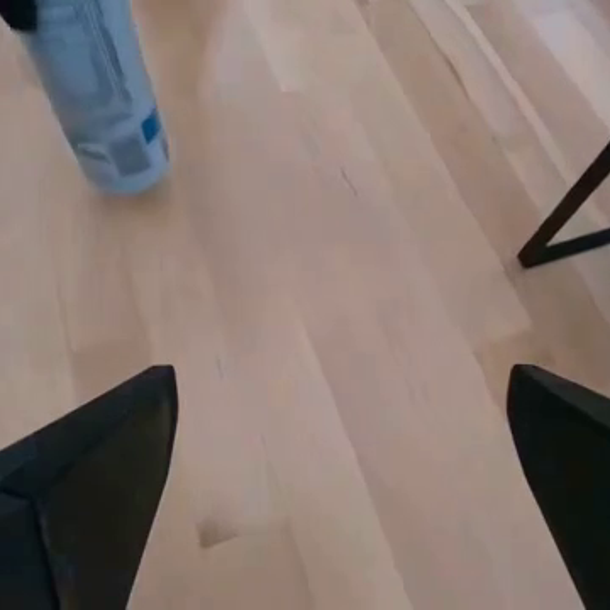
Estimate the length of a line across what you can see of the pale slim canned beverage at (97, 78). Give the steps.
True size ≈ 5.7 cm
Opposite edges: (51, 104), (140, 56)
Size in pixels = sqrt((140 - 51)^2 + (104 - 56)^2) = 101 px
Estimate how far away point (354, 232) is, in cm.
37.5
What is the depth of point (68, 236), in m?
0.363
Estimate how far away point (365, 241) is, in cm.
37.3
